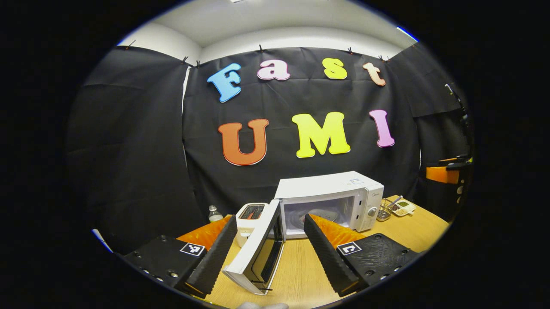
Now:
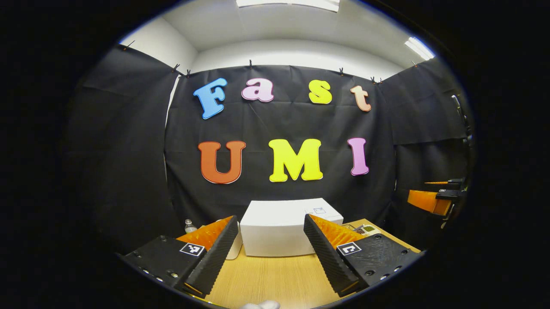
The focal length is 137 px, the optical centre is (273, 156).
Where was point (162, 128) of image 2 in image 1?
[178, 117]
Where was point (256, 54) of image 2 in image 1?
[263, 42]
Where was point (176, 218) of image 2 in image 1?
[198, 207]
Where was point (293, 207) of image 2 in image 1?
[325, 183]
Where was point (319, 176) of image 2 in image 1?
[347, 149]
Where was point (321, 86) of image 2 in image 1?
[334, 63]
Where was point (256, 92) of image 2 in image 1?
[271, 72]
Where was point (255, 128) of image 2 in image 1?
[276, 106]
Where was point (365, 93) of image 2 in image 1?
[377, 69]
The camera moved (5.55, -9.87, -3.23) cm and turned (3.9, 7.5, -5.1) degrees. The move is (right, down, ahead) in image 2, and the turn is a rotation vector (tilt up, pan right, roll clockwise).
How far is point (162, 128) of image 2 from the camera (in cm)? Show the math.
Match in image 1: (178, 117)
Lens distortion: too large to triangulate
Estimated depth ≈ 65.6 cm
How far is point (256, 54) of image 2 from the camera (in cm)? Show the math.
Match in image 1: (263, 42)
Lens distortion: too large to triangulate
Estimated depth ≈ 87.6 cm
